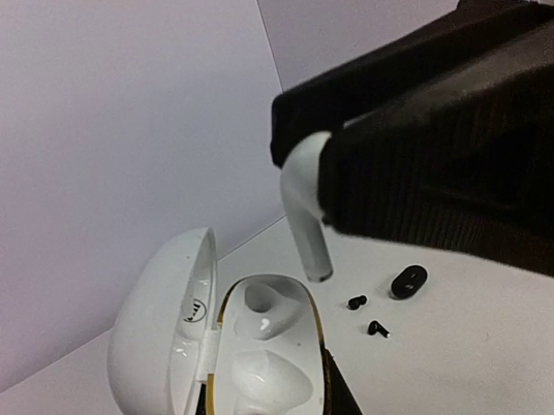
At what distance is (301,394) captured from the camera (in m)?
0.064

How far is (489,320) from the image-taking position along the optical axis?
1.222 ft

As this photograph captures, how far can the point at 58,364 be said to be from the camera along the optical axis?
489mm

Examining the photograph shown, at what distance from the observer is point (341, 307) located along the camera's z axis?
50.0 centimetres

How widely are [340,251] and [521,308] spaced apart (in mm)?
352

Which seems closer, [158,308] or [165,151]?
[158,308]

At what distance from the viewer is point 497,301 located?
39.7 cm

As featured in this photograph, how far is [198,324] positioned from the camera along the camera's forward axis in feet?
0.235

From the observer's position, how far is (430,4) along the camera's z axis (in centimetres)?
58.9

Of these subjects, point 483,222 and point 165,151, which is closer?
point 483,222

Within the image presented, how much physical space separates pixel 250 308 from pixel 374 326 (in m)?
0.395

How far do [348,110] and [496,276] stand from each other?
19.84 inches

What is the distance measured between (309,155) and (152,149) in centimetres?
66.2

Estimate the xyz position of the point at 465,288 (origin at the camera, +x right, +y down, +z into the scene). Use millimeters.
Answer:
(269, 118, 447)

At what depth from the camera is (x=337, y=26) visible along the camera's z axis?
0.747m

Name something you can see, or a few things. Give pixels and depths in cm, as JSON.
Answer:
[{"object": "open charging case", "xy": [156, 343], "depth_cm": 6.2}]

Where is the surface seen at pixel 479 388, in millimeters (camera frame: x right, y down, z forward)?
(209, 190, 292)

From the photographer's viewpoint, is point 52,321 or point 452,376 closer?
point 452,376
